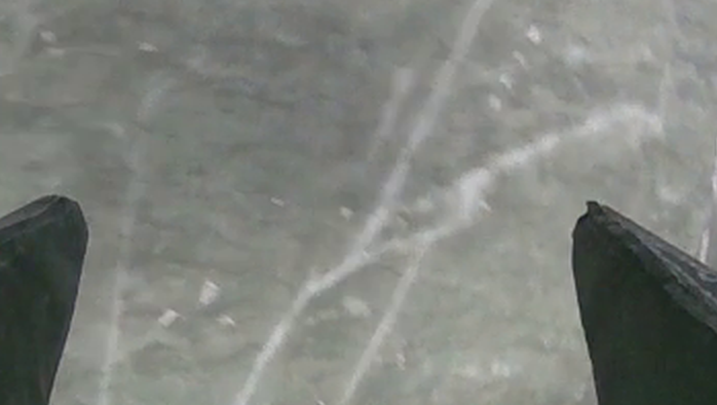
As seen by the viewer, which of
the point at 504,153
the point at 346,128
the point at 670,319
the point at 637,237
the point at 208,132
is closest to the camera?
the point at 670,319

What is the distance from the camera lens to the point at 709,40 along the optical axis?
0.35 metres

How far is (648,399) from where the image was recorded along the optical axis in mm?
113

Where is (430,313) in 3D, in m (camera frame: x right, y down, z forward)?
(0.023, 0.035, 0.293)

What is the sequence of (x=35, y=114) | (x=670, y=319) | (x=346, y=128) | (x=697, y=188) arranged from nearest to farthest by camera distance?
(x=670, y=319), (x=35, y=114), (x=346, y=128), (x=697, y=188)

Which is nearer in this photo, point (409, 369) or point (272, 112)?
point (272, 112)

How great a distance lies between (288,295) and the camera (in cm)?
27.0

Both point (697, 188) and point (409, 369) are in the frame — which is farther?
point (697, 188)

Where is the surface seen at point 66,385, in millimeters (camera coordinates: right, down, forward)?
(-77, 48, 241)

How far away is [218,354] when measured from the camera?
260 millimetres

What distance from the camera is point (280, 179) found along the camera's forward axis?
0.27 meters

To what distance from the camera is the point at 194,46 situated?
0.833 feet

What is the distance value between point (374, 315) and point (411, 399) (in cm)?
3.1

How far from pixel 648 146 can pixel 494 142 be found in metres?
0.07

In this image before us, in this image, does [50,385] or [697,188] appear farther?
[697,188]

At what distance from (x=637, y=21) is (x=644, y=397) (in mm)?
248

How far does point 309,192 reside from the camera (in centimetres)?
27.2

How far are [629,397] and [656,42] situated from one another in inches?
9.72

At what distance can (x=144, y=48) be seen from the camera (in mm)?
247

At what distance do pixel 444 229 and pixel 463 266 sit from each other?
14 mm

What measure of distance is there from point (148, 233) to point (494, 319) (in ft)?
0.40

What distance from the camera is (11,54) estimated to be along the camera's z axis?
0.758 ft

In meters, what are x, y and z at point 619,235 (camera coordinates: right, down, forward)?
(0.037, 0.004, 0.126)
